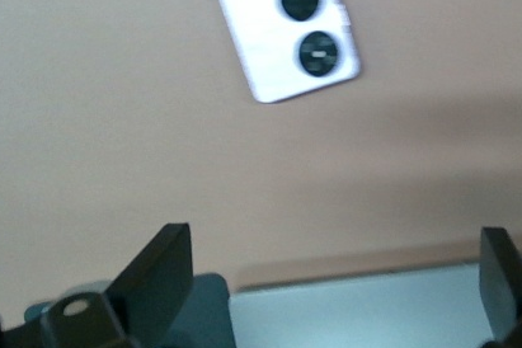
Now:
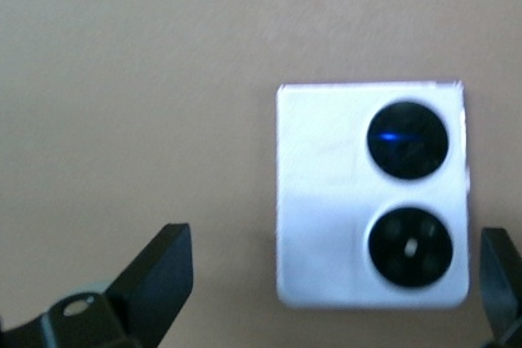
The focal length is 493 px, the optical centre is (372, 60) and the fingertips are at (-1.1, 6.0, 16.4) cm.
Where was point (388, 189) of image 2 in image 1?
[298, 27]
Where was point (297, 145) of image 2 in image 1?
[240, 20]
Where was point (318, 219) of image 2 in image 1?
[266, 54]
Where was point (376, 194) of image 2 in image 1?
[293, 31]
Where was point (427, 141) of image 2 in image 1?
out of view
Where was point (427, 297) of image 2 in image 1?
[334, 77]
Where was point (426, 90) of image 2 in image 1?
out of view
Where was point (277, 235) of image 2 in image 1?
[246, 70]
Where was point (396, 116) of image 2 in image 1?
out of view
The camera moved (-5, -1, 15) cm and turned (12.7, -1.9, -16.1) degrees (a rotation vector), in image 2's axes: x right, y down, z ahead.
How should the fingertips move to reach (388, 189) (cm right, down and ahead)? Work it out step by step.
In image 1: (298, 27)
Lens distortion: small
Without the rotation = (298, 27) rotated by (-12.7, 1.9, 16.1) degrees = (311, 118)
Disparity in x = 311 - 388 = -77 px
Pixels from centre = 311 - 372 = -61 px
Depth = (focal length * move right - pixels from centre * move ahead) / disparity = (493 * (-5) - (-61) * 15) / (-77) = (-2465 - (-915)) / (-77) = -1550 / (-77) = 20.1 cm
Right of the camera = (x - centre x) * depth / focal length = (388 - 372) * 20.1 / 493 = 0.7 cm
Down from the camera = (y - centre y) * depth / focal length = (189 - 60) * 20.1 / 493 = 5.3 cm
From the fingertips = (right, down, depth) - fingertips = (0.7, 5.3, 20.1) - (-1.1, 6.0, 16.4) = (1.8, -0.7, 3.7) cm
Would the fingertips close on that exact spot? no
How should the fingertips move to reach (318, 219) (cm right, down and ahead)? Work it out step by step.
In image 1: (266, 54)
Lens distortion: small
Without the rotation = (266, 54) rotated by (-12.7, 1.9, 16.1) degrees = (272, 135)
Disparity in y = 135 - 219 = -84 px
Pixels from centre = 135 - 60 = 75 px
Depth = (focal length * move down - pixels from centre * move ahead) / disparity = (493 * (-1) - 75 * 15) / (-84) = (-493 - 1125) / (-84) = -1618 / (-84) = 19.3 cm
Right of the camera = (x - centre x) * depth / focal length = (318 - 372) * 19.3 / 493 = -2.1 cm
Down from the camera = (y - centre y) * depth / focal length = (219 - 60) * 19.3 / 493 = 6.2 cm
From the fingertips = (right, down, depth) - fingertips = (-2.1, 6.2, 19.3) - (-1.1, 6.0, 16.4) = (-1.0, 0.2, 2.9) cm
Would the fingertips close on that exact spot? no
